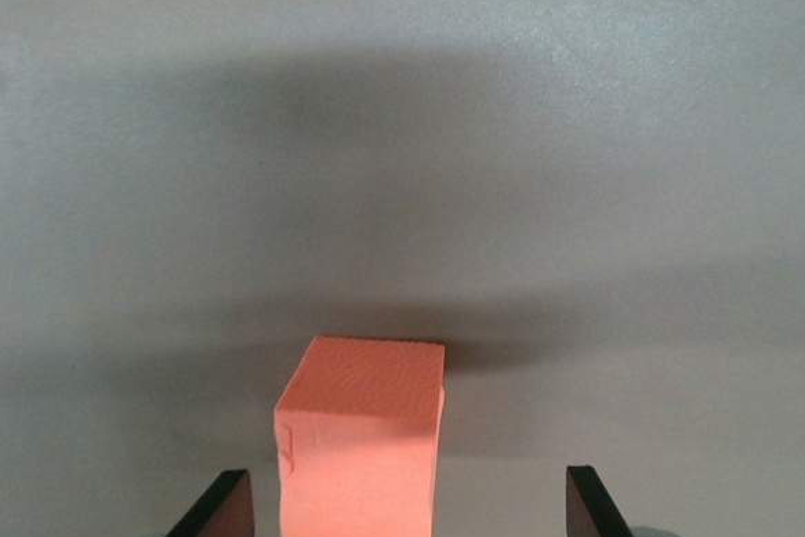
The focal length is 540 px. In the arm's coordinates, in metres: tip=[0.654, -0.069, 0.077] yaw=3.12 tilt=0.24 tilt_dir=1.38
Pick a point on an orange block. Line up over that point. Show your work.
Orange block: at (356, 414)
Where the gripper would land: (421, 390)
Gap right in the image ≈ -0.023 m
Gap up in the image ≈ -0.003 m
Image right, in the arm's axes = (cos(yaw), sin(yaw)) = (cos(3.12), sin(3.12)) = (-1.000, 0.022)
Image up, in the arm's axes = (-sin(yaw), cos(yaw)) = (-0.022, -1.000)
Move = gap right * image right + gap up * image up = -0.023 * (-1.000, 0.022) + (-0.003) * (-0.022, -1.000) = (0.023, 0.002) m
New position = tip + move = (0.654, -0.069) + (0.023, 0.002) = (0.677, -0.067) m
Distance to move = sqrt(0.023^2 + 0.002^2) = 0.023 m
Lined up to begin with (within 0.02 m)? 0.023 >= 0.02, so no
